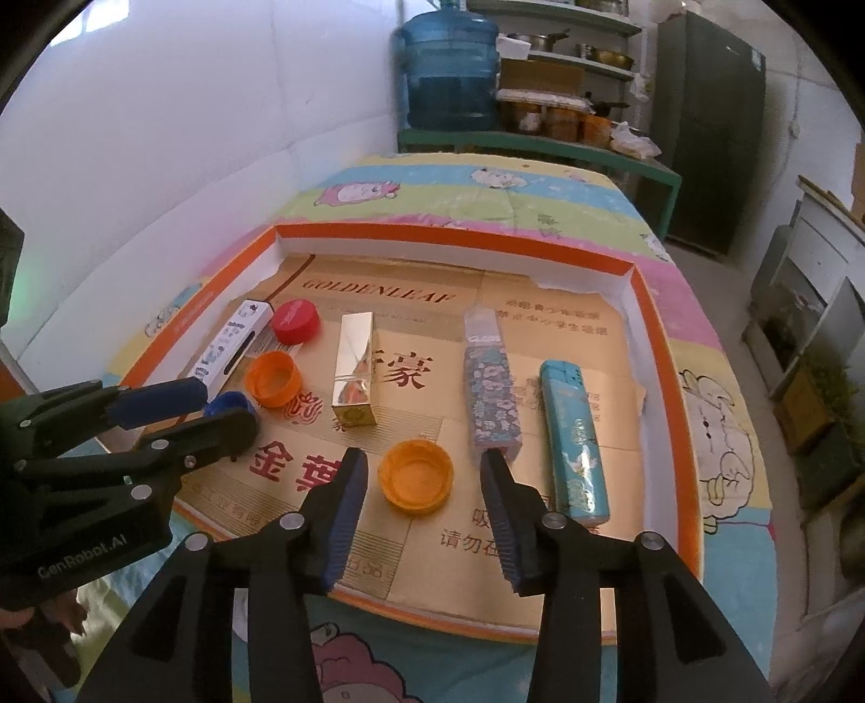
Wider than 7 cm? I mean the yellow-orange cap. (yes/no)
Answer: no
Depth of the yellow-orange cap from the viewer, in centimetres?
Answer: approx. 13.3 cm
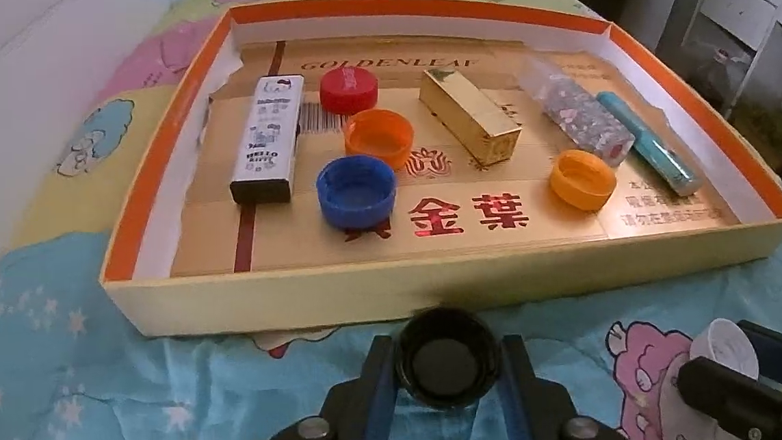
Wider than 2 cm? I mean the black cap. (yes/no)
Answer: yes
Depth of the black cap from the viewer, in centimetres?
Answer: approx. 11.9 cm
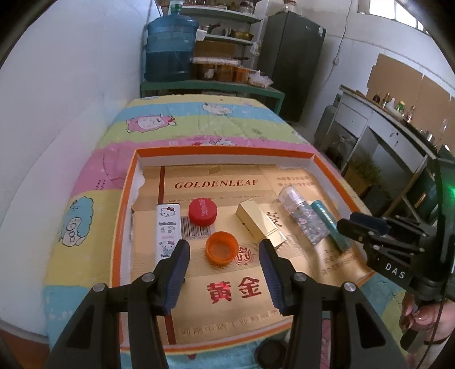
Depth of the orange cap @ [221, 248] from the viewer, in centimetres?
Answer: approx. 16.0 cm
